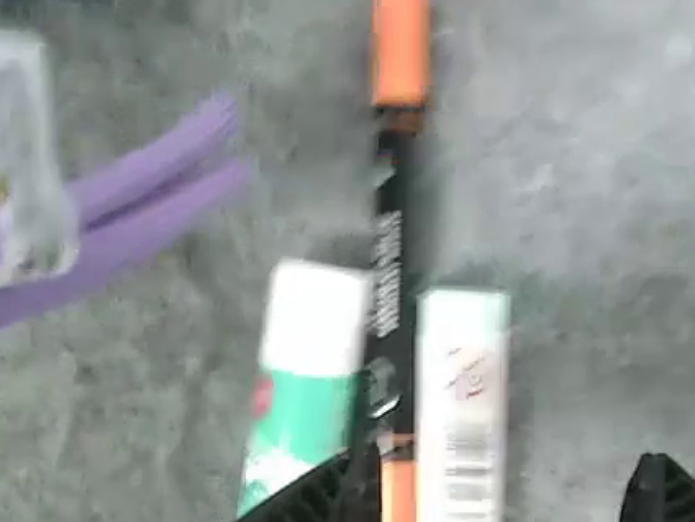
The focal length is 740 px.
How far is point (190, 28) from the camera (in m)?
0.167
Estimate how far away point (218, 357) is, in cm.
17.0
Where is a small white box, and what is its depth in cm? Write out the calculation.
Location: (464, 324)
Opposite edges: (416, 434), (505, 436)
Apparent span = √((505 - 416)² + (436 - 434)²) = 89 px
Real span ≈ 1.8 cm
Depth = focal length × real span / apparent span = 740 × 1.8 / 89 = 15.0 cm
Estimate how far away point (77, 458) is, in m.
0.175
